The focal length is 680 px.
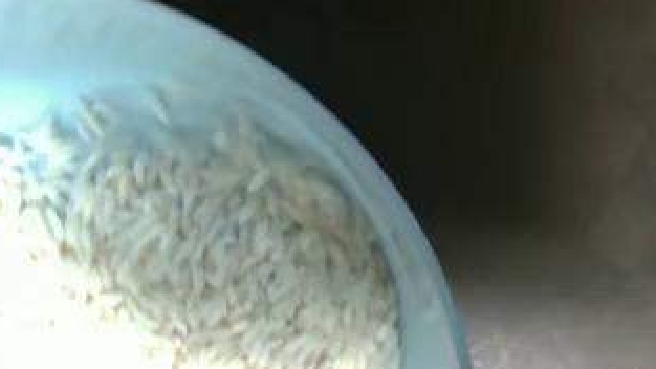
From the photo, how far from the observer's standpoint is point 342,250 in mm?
122

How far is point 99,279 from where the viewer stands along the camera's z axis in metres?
0.128

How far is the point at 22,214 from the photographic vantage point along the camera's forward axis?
128 mm

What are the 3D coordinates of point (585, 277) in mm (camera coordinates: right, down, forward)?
(51, 18, 128)

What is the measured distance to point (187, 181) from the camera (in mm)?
123

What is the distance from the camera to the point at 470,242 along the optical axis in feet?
0.427

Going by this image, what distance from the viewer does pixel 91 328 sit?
0.130 metres

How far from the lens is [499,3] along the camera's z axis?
122mm

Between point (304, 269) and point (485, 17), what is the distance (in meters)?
0.056

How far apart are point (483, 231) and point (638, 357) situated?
0.041 meters

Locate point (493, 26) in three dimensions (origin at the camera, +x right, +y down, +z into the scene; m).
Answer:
(0.031, -0.029, 0.123)

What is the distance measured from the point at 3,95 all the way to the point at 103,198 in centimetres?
2.2

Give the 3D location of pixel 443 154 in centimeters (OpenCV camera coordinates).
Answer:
(2.2, -0.6, 12.8)

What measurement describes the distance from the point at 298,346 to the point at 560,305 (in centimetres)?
5.1

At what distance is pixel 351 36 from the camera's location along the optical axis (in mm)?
127

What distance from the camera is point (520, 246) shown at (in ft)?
0.423

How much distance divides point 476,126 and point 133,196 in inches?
2.46

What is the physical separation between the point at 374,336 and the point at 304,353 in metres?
0.013
